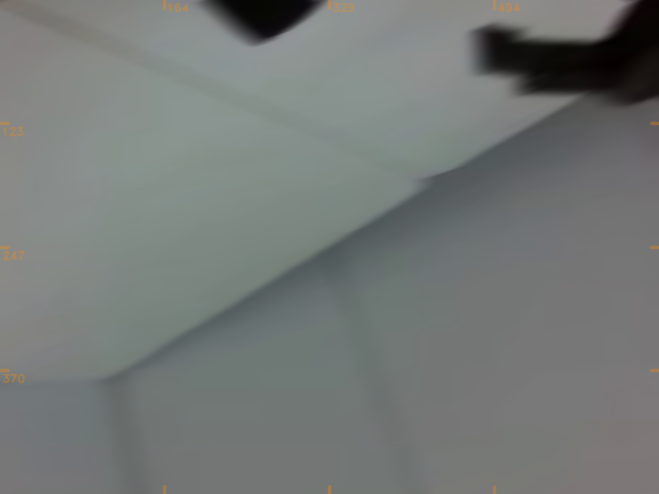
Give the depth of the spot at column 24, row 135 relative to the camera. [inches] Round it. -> 21 inches
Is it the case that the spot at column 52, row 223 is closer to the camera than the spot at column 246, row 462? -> Yep
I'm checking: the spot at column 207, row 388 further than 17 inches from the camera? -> Yep
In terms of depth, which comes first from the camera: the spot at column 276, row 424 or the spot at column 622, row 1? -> The spot at column 622, row 1
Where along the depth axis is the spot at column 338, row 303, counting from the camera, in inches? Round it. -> 36 inches
